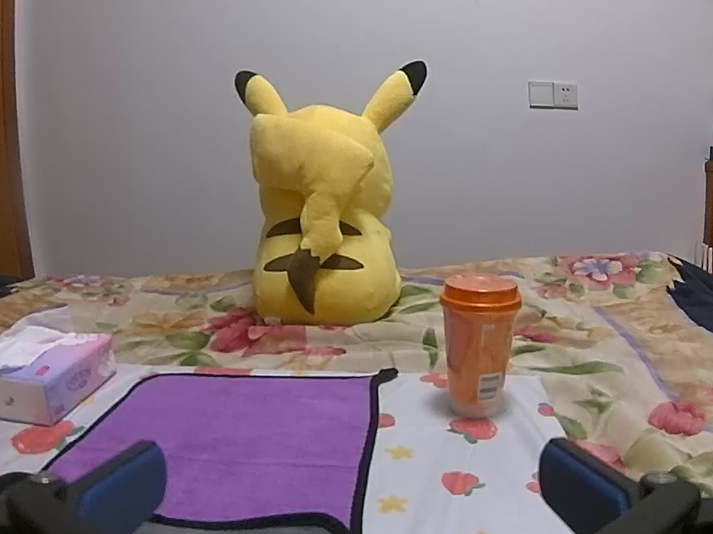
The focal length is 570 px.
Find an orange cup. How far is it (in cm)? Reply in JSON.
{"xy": [482, 305], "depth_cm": 52.1}
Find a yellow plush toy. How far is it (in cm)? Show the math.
Pixel: (324, 267)
Edge pixels: (332, 107), (344, 324)
Size in the image = √((344 − 332)² + (324 − 107)²) = 217 px
Actual size ≈ 35.3 cm
Distance = focal length × actual size / size in the image = 570 × 35.3 / 217 = 92.7 cm
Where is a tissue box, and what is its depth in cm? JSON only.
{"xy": [40, 391], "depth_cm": 53.0}
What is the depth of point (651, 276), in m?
1.00
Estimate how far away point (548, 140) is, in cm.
173.9
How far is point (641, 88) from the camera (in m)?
1.64
